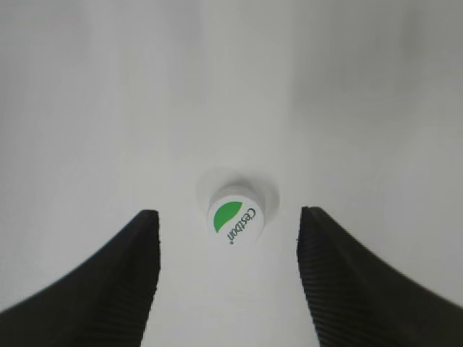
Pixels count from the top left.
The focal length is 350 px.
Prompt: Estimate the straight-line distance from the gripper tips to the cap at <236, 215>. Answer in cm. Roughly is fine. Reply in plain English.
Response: Around 8 centimeters to the cap at <236, 215>.

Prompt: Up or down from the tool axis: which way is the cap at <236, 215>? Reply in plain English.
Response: You'd move down.

